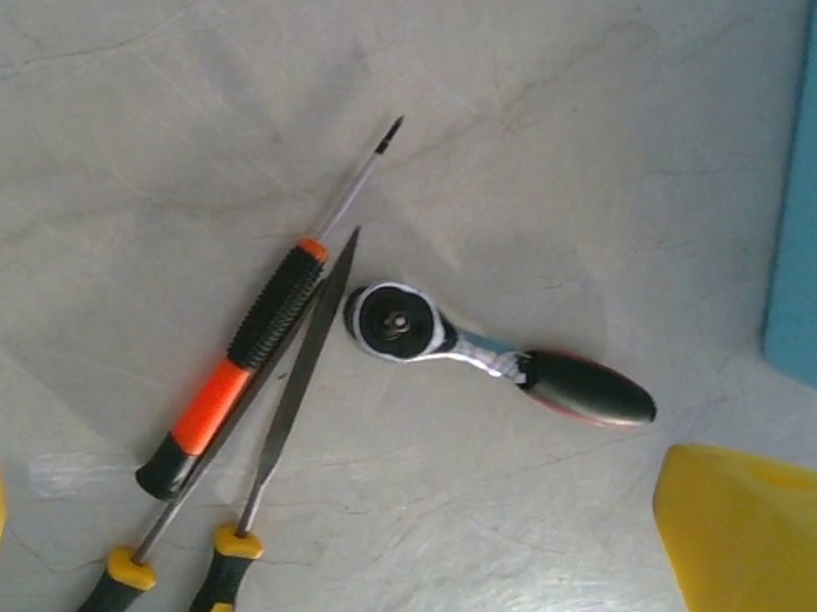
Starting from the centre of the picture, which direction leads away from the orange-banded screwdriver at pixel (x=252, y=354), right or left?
right
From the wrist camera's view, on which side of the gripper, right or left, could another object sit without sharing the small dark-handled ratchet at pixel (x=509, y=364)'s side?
left
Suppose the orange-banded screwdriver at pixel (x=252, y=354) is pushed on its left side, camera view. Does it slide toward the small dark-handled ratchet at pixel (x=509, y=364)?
yes
